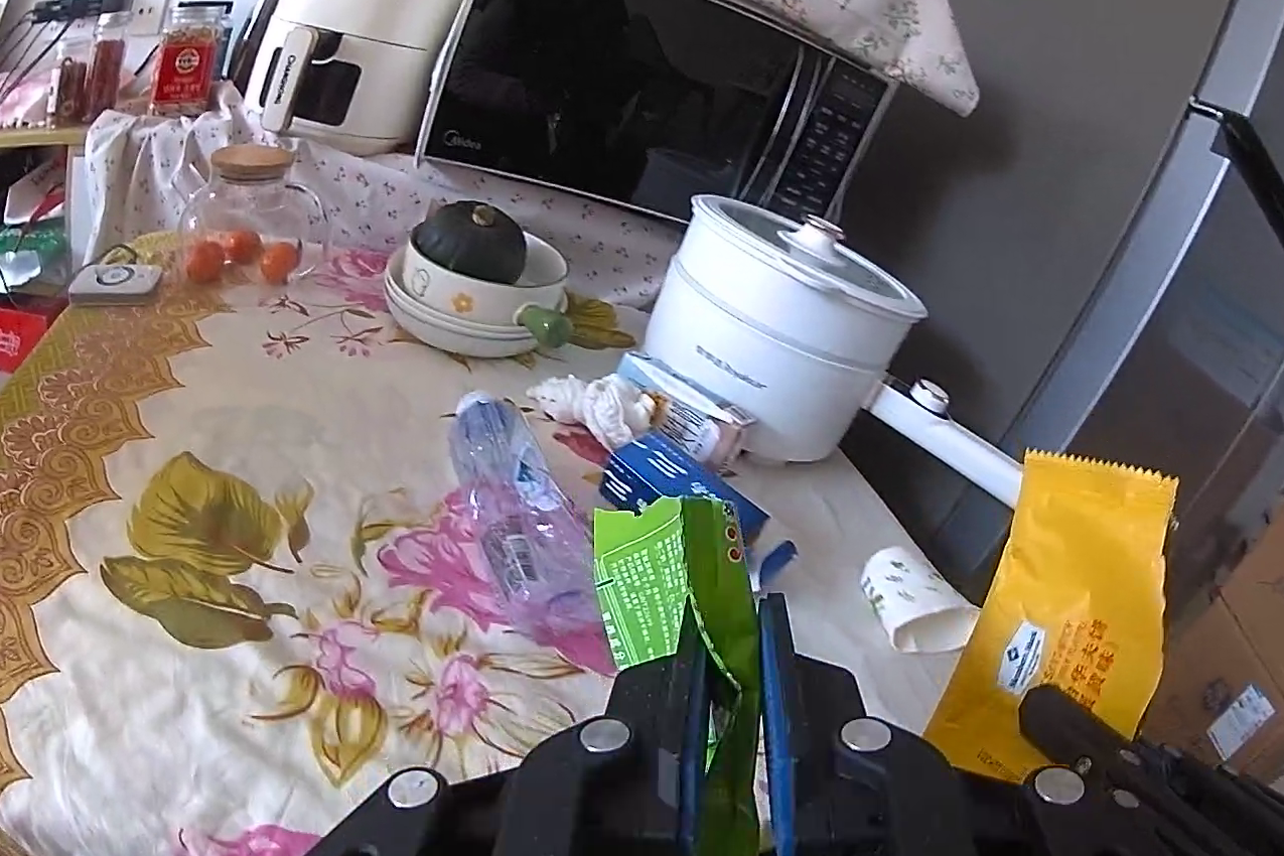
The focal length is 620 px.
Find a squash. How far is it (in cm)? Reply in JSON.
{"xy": [477, 273], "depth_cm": 45.9}
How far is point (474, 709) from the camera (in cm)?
25.5
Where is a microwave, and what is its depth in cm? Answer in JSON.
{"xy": [649, 82], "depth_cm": 53.2}
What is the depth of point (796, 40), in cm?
53.0
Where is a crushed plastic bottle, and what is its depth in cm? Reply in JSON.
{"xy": [518, 505], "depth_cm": 31.5}
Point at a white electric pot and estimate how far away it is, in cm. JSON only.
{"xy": [790, 343], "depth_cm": 47.9}
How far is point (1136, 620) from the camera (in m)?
0.148
